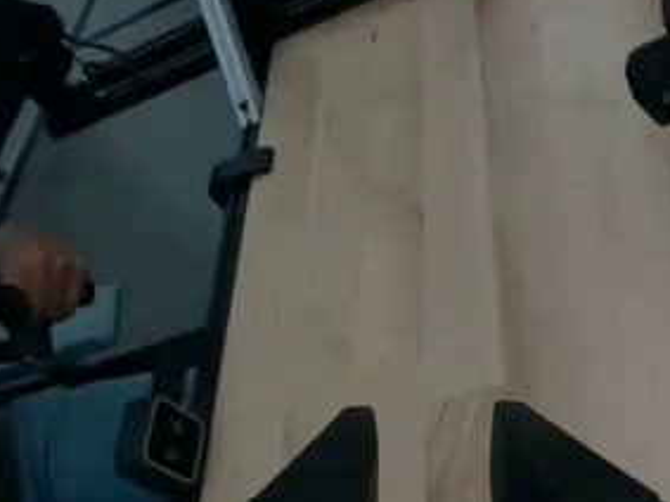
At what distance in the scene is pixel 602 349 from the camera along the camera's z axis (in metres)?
0.39

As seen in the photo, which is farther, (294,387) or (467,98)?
(467,98)

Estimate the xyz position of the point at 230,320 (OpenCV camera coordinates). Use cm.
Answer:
(-7.3, 5.0, 54.0)

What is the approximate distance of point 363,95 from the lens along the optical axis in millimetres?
620

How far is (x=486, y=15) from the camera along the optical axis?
0.60 metres

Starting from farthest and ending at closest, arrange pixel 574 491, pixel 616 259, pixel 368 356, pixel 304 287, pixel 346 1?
pixel 346 1, pixel 304 287, pixel 368 356, pixel 616 259, pixel 574 491

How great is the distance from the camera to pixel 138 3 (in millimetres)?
3084

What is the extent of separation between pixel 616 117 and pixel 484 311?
0.494ft

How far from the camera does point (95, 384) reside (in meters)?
0.88

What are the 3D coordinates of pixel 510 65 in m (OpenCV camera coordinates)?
(0.125, -0.131, 0.552)

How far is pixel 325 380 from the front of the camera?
466 mm

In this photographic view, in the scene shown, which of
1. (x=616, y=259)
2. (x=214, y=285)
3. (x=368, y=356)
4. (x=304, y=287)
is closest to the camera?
(x=616, y=259)

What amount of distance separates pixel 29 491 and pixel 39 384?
0.20 m

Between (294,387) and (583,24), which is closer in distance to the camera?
(294,387)

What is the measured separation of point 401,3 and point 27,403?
0.60 metres

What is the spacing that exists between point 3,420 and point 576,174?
0.69 metres

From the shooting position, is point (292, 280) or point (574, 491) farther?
point (292, 280)

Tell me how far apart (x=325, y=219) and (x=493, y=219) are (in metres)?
0.13

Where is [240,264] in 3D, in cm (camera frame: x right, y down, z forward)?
(-7.0, 1.0, 57.3)

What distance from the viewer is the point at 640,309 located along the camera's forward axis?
1.280 ft

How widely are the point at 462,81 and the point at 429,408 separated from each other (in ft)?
0.85

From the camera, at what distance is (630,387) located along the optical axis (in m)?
0.37

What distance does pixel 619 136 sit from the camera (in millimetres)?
465
